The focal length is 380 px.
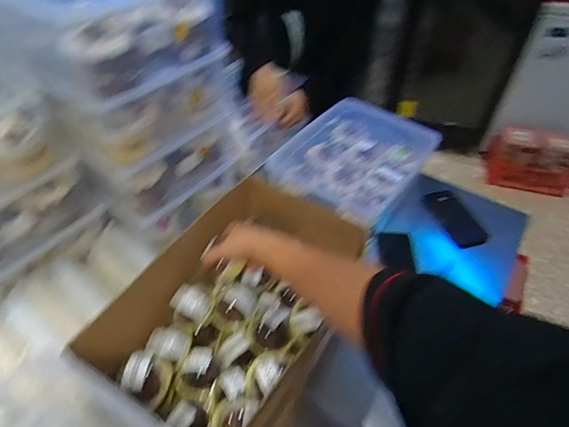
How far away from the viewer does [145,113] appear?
64.6 cm

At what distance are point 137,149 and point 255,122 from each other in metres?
0.403

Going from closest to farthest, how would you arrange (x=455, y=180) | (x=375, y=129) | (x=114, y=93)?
1. (x=114, y=93)
2. (x=375, y=129)
3. (x=455, y=180)

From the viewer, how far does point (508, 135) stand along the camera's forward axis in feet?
7.564

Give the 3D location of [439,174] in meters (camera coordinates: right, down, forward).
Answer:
(1.060, -0.266, 2.585)

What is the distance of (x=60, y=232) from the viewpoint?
2.449ft

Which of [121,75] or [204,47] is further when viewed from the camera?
[204,47]

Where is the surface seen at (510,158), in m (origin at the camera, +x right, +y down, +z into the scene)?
(1.402, -0.342, 2.339)

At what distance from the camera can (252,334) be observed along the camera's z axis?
625 millimetres

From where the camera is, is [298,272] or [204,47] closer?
[298,272]

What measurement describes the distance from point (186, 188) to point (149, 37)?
328 millimetres

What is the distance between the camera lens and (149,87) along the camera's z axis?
0.627 metres

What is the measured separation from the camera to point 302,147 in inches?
37.20

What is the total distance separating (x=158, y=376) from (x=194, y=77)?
515mm

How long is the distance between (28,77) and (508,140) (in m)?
2.477

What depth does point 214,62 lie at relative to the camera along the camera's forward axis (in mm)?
721

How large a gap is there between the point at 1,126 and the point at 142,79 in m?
0.223

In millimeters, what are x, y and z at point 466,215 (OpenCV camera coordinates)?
(469, 6, 971)

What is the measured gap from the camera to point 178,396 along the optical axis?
0.601 m

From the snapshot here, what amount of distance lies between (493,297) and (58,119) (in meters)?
1.255

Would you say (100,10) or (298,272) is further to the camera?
(100,10)

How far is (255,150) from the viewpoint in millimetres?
1039

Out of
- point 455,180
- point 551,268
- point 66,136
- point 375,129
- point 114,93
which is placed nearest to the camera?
point 114,93
